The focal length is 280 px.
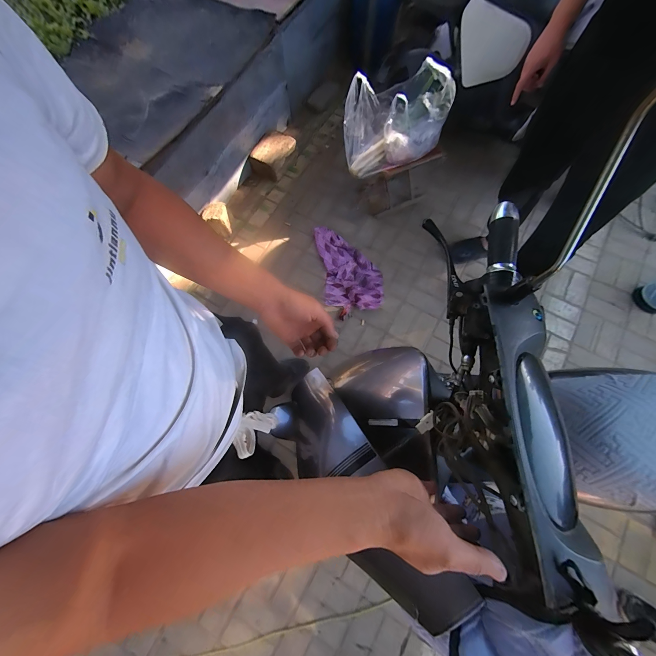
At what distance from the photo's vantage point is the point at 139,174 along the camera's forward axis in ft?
1.089

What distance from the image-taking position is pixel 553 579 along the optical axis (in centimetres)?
25.3

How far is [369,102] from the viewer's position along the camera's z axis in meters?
1.140

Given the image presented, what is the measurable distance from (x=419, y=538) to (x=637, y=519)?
5.033ft

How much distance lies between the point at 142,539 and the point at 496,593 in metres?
0.346

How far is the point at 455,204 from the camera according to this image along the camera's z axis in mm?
1463

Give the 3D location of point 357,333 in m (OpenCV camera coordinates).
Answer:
(0.146, 0.028, 1.372)

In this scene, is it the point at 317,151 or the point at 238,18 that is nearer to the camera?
the point at 238,18

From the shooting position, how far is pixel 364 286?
4.657 ft

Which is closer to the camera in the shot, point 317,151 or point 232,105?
point 232,105

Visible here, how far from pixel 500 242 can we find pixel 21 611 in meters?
0.574

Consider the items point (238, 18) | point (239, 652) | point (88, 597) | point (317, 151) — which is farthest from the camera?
point (317, 151)

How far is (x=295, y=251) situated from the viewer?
1503 millimetres

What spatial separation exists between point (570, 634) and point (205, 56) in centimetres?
199.6

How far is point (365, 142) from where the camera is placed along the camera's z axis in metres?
1.248

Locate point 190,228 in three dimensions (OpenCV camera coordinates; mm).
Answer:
(-176, -127, 354)

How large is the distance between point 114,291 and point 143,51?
1.854 metres

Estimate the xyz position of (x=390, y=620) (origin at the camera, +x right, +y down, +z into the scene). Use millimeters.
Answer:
(227, 1069, 1011)

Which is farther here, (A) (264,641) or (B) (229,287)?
(A) (264,641)

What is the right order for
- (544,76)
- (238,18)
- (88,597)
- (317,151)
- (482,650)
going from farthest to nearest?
(317,151)
(238,18)
(544,76)
(482,650)
(88,597)

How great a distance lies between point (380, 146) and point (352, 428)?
127.7cm

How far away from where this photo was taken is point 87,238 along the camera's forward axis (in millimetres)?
173

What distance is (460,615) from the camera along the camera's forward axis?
0.292 m
